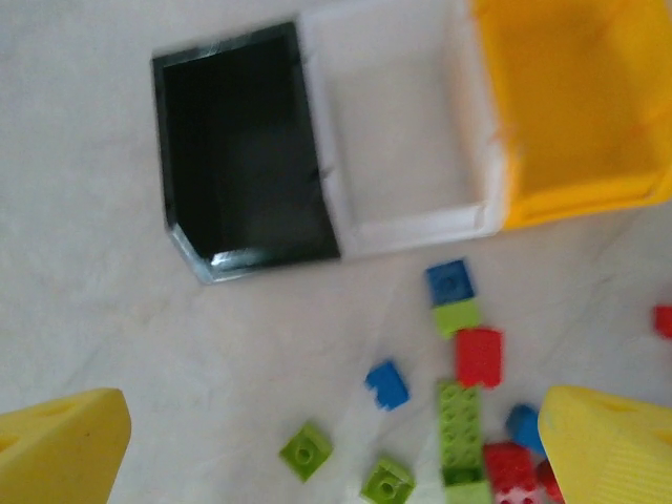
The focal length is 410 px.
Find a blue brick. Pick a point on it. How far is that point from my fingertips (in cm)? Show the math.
Where the fingertips would meet: at (333, 409), depth ≈ 9.3 cm
Blue brick: at (383, 378), depth ≈ 31.3 cm
Forward = object depth − fingertip depth = 31.3 − 9.3 = 22.0 cm
Right of the fingertips ≈ 4.0 cm
Down from the fingertips ≈ 6.0 cm
Distance = √(forward² + right² + down²) = √(22.0² + 4.0² + 6.0²) = 23.2 cm
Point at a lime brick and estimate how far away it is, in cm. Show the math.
Pixel: (309, 448)
Edge pixels: (290, 467), (323, 434)
Span in pixels = √((323 − 290)² + (467 − 434)²) = 47 px
Real span ≈ 3.6 cm
Distance from the camera = focal length × real span ÷ span in pixels = 410 × 3.6 ÷ 47 = 31.4 cm
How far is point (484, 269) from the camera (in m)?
0.339
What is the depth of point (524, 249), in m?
0.336
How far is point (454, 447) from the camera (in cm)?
31.7
